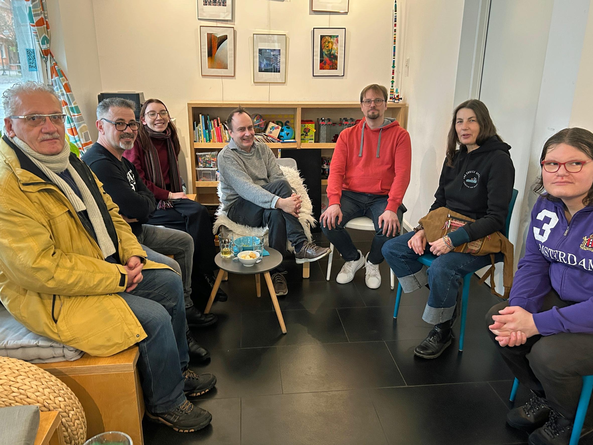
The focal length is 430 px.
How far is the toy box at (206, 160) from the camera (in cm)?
419.9
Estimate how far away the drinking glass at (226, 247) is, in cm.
248.6
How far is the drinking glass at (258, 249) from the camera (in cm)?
255.3
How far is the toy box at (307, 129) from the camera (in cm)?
438.7
